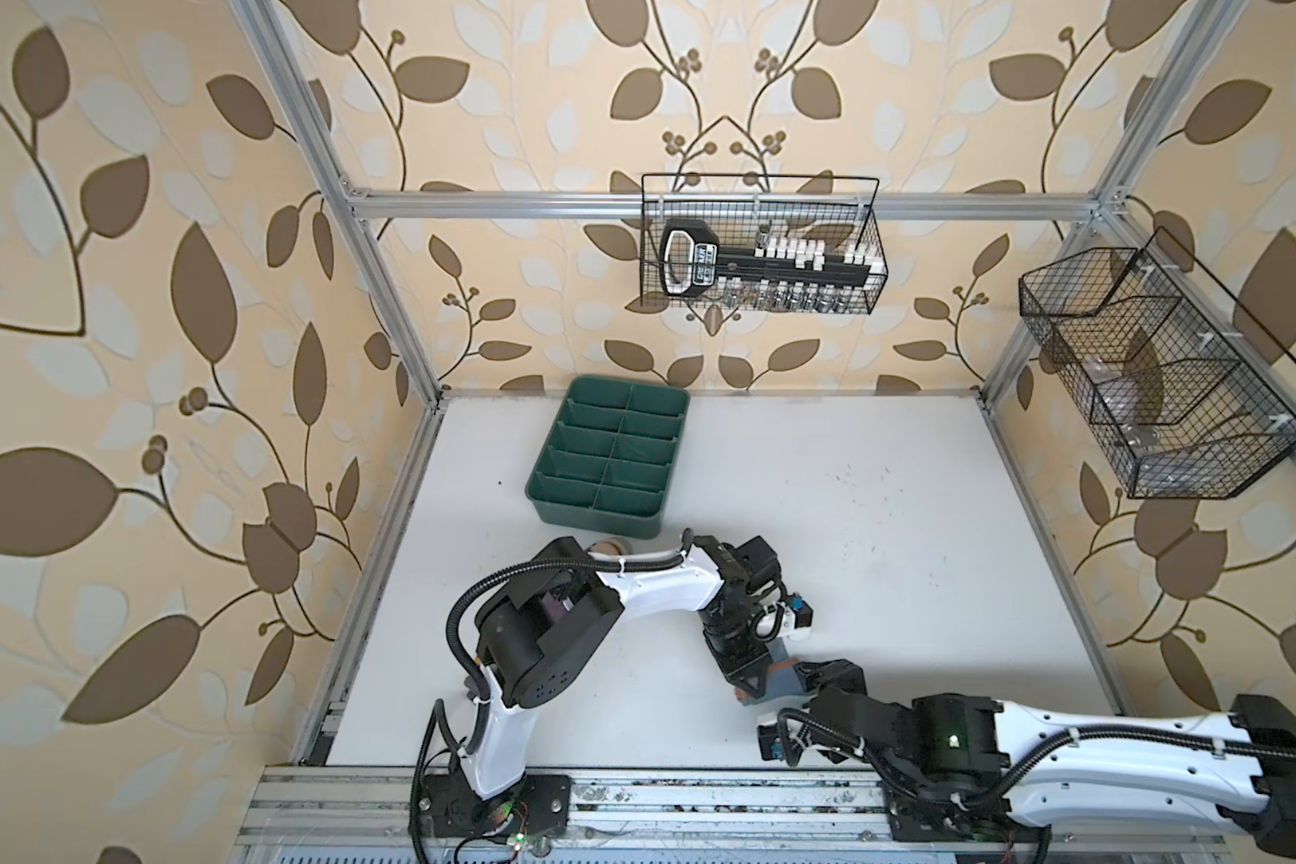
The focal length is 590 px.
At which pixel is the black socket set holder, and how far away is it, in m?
(776, 272), 0.847 m
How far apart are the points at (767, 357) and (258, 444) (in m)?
0.87
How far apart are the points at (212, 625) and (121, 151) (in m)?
0.51
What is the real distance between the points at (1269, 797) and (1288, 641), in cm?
34.3
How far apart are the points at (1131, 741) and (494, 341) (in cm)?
108.8
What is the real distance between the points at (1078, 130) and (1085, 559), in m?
0.67
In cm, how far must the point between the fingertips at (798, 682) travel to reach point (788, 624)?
7.7
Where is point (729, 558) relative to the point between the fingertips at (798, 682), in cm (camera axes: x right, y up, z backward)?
-10.1, 18.1, 8.7
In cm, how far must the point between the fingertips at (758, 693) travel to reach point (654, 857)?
23.9
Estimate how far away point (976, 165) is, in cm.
90.2
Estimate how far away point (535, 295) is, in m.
1.08
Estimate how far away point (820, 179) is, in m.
0.91
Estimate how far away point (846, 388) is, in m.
1.25
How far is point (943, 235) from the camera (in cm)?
98.6
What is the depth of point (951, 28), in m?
0.77
